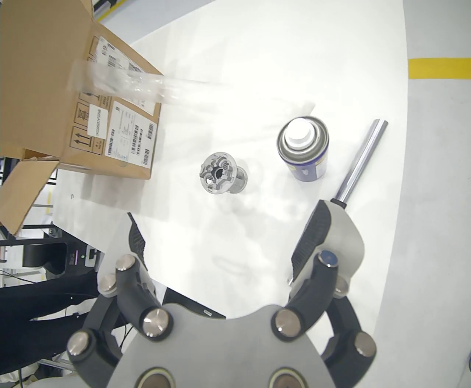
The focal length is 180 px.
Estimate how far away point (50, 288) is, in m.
0.779
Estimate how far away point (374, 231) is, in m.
0.202
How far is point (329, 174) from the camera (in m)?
0.228
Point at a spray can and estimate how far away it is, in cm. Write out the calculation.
Pixel: (305, 154)
Endpoints: (277, 149), (327, 149)
Size in the image = 327 - 277 = 50 px
True size ≈ 4.3 cm
Distance = focal length * true size / size in the image = 180 * 4.3 / 50 = 15.5 cm
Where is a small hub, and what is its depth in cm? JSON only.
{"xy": [221, 173], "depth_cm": 24.0}
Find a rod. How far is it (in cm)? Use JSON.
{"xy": [362, 157], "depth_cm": 20.6}
